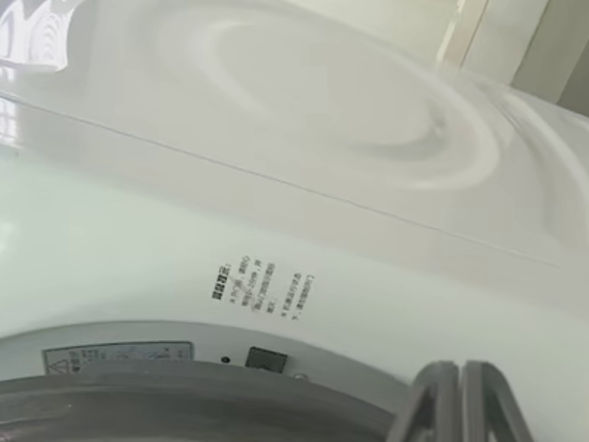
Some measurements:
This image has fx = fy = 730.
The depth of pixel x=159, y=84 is 19.4in.
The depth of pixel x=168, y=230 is 14.7in.
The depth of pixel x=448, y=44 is 49.4in.
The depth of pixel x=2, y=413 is 14.4in.
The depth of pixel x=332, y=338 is 15.4in.
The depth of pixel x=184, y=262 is 15.0in.
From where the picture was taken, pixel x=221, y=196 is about 15.2in away.
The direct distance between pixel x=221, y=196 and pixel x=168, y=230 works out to 1.3in.
